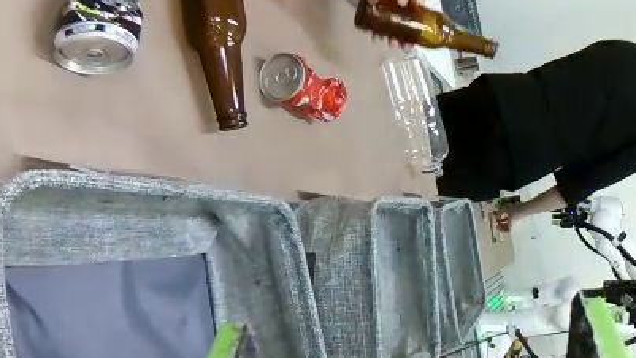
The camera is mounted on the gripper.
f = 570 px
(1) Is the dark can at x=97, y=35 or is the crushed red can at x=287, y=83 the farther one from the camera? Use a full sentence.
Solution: Of the dark can at x=97, y=35 and the crushed red can at x=287, y=83, the one sitting further away is the crushed red can.
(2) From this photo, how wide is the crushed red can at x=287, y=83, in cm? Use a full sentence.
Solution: A gripper closing on the crushed red can at x=287, y=83 needs an opening of about 4.6 cm.
